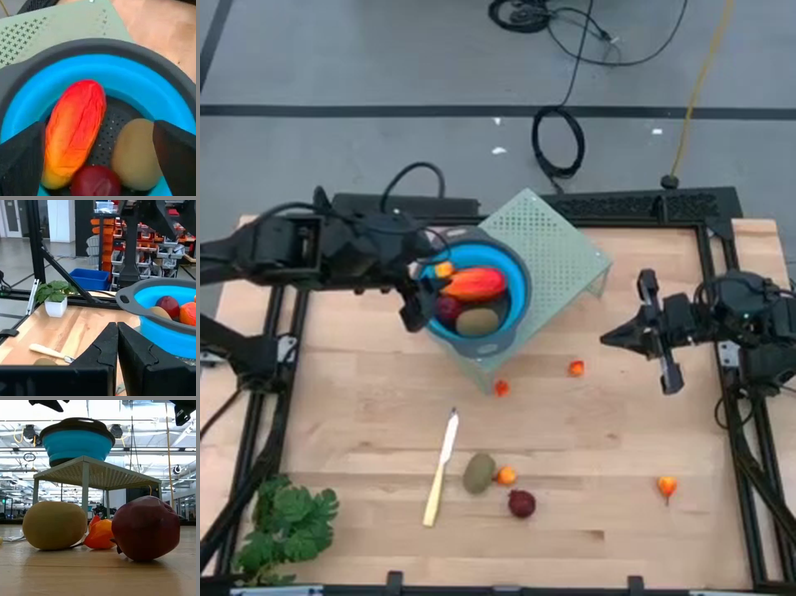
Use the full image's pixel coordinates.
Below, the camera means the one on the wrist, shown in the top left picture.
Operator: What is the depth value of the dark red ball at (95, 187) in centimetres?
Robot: Around 21.6 centimetres
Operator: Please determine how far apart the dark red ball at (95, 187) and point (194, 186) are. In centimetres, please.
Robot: Around 15.0 centimetres
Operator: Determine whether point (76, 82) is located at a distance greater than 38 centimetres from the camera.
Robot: No
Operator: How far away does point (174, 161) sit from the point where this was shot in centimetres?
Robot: Around 9.0 centimetres
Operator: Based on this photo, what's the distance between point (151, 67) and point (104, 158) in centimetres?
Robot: Around 11.4 centimetres
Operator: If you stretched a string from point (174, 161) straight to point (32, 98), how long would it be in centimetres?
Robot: Around 19.2 centimetres
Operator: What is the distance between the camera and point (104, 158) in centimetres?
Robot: Around 27.4 centimetres
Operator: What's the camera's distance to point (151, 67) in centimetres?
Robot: Around 25.5 centimetres
